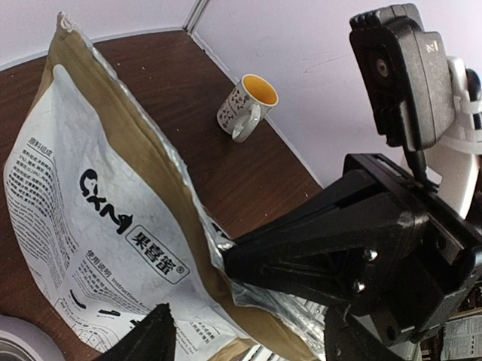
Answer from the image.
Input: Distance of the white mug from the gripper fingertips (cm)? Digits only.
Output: 43.7
